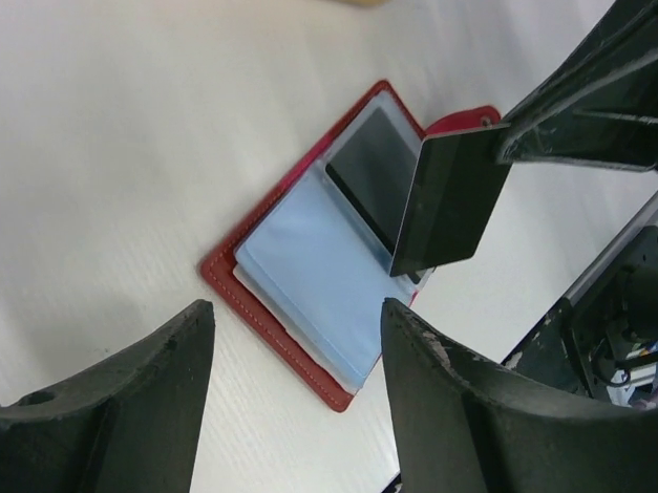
How far past the fingertips, in the pointing direction, is the red card holder at (218, 262) (cm)? Roughly is fine. Use a full sentence.
Answer: The axial distance from the jaws to the red card holder at (218, 262) is 4 cm.
Is the red card holder at (218, 262) positioned to the left or right of the gripper in this frame? Use a full sentence.
Answer: For alignment with the red card holder at (218, 262), the direction of travel is left.
